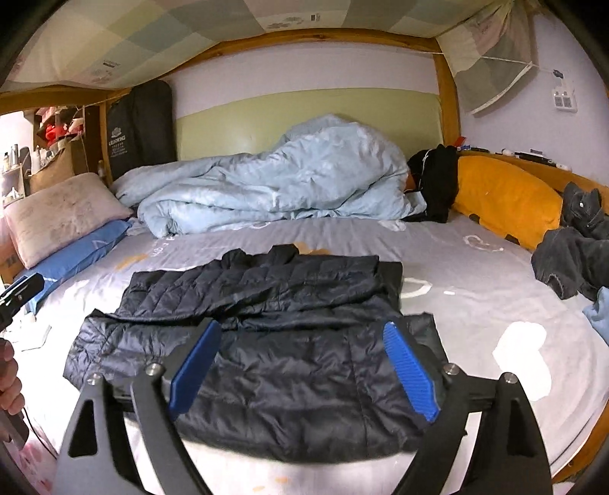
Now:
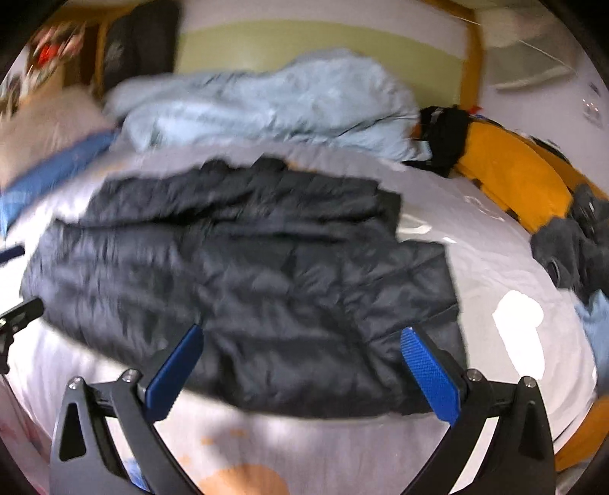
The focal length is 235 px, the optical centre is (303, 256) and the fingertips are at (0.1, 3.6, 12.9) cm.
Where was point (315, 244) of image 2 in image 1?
[328, 331]
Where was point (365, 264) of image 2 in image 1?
[368, 343]
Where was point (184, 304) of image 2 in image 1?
[231, 391]
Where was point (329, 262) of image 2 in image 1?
[340, 346]
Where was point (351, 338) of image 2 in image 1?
[361, 402]
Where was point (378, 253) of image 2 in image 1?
[377, 333]
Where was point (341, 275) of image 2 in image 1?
[350, 355]
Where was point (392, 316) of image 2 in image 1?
[391, 381]
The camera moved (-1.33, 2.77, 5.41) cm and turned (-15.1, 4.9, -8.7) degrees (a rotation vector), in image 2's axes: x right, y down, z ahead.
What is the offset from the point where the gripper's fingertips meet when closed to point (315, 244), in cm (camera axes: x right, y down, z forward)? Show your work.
Same point in image 1: (328, 331)
Lens distortion: too large to triangulate
Depth by eye ≈ 20.7 cm
Right of the camera = (x − centre x) × depth / focal length = (315 − 303) × 20.7 / 235 = 1.1 cm
Down from the camera = (y − centre y) × depth / focal length = (244 − 256) × 20.7 / 235 = -1.1 cm
From the fingertips = (right, down, depth) − fingertips = (1.1, -1.1, 20.7) − (0.1, 3.6, 12.9) = (1.0, -4.7, 7.8) cm
Would the fingertips close on that exact spot? no
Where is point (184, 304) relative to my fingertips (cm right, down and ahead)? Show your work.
Same point in image 1: (231, 391)
Lens distortion: too large to triangulate
Depth by eye ≈ 16.0 cm
Right of the camera ≈ -9.0 cm
Down from the camera ≈ 3.6 cm
From the fingertips = (right, down, depth) − fingertips = (-9.0, 3.6, 16.0) − (0.1, 3.6, 12.9) = (-9.1, 0.0, 3.1) cm
Would the fingertips close on that exact spot? no
